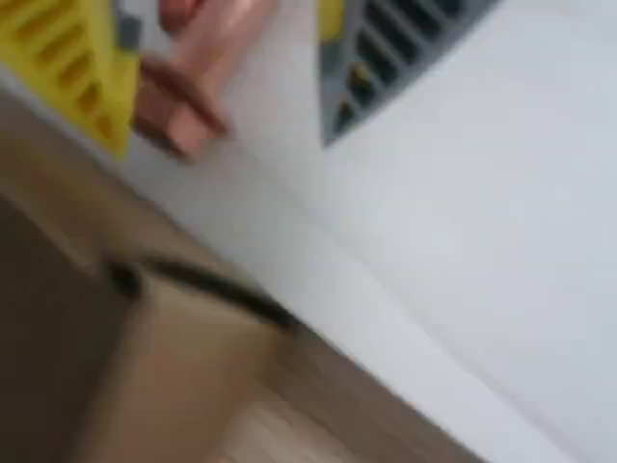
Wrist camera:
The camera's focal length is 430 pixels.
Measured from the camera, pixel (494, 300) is 180 millimeters away.
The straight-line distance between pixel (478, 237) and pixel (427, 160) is 38 millimeters.
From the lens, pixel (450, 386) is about 180 millimeters away.
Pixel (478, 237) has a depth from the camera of 178 millimeters.
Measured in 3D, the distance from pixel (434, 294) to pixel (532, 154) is 70 millimeters.
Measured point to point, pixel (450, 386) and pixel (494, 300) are 40 millimeters apart.
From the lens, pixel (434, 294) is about 177 millimeters away.
